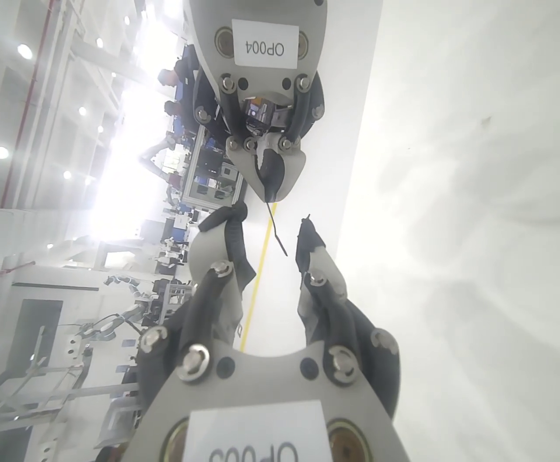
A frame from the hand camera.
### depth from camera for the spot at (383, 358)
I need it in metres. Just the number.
0.07

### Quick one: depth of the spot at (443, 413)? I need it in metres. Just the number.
0.20

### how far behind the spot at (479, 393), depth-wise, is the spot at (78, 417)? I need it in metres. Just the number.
3.44

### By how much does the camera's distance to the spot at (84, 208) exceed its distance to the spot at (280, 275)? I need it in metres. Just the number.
3.52

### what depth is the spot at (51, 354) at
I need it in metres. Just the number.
3.41

